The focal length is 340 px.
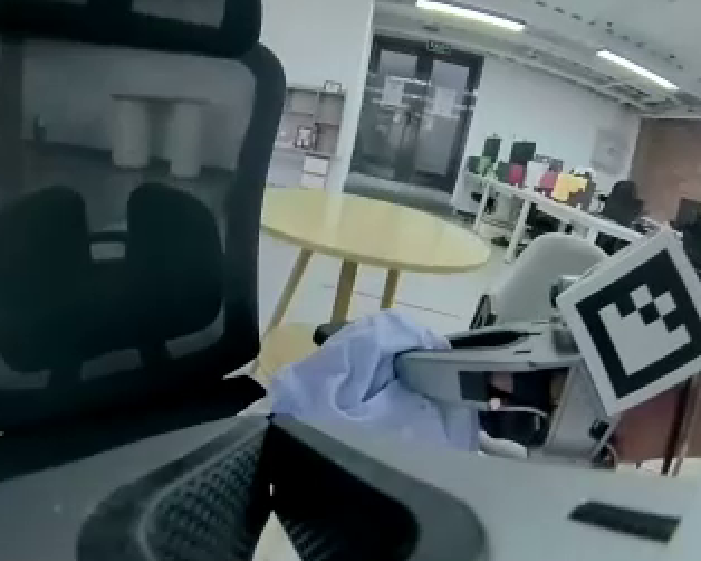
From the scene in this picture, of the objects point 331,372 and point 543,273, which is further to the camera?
point 543,273

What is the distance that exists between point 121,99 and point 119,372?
0.373 meters

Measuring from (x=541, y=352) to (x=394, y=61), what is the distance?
5429mm

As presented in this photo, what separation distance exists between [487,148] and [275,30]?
3.317 m

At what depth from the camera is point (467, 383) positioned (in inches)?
8.29

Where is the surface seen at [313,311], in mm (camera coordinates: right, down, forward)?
(-188, 166, 1772)

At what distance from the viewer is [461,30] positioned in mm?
4002

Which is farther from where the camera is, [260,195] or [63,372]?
[260,195]

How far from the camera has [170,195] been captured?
38.3 cm

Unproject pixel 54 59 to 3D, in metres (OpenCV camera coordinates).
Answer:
(-0.308, -0.242, 0.226)

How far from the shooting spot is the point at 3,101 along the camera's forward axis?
0.659ft

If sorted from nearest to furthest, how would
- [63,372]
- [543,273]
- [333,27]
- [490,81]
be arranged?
1. [63,372]
2. [543,273]
3. [333,27]
4. [490,81]

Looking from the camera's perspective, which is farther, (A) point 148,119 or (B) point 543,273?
(B) point 543,273

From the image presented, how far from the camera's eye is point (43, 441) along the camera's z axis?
32.4 cm

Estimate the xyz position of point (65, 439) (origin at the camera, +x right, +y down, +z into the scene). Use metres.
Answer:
(-0.378, 0.239, 0.344)

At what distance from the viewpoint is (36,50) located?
0.207 metres

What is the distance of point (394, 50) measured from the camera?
442.2 centimetres

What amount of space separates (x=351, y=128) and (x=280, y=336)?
2.663 m

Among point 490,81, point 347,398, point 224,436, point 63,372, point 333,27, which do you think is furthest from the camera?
point 490,81

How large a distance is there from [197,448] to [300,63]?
3.334m

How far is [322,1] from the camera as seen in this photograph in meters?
2.497

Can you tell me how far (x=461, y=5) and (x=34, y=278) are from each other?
13.293ft

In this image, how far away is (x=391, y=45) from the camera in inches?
172.75
